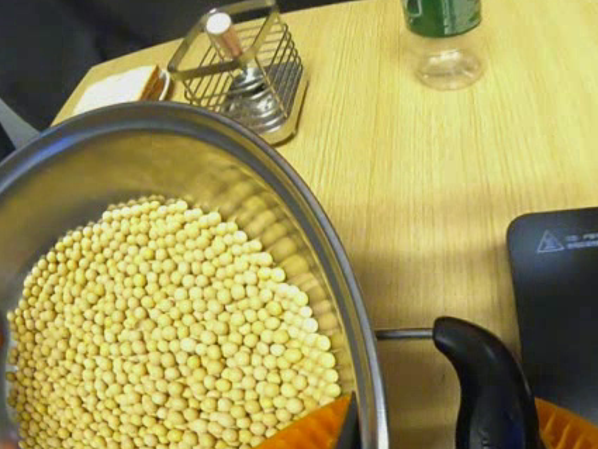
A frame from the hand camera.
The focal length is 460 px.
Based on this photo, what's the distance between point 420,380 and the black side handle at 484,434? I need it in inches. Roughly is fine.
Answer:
5 inches or so.
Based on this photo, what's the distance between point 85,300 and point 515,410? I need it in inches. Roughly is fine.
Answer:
8 inches or so.
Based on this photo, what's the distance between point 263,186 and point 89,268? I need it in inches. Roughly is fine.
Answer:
5 inches or so.
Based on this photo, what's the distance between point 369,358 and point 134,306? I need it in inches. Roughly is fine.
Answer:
6 inches or so.
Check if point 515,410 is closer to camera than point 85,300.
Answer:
Yes
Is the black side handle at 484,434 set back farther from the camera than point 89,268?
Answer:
No
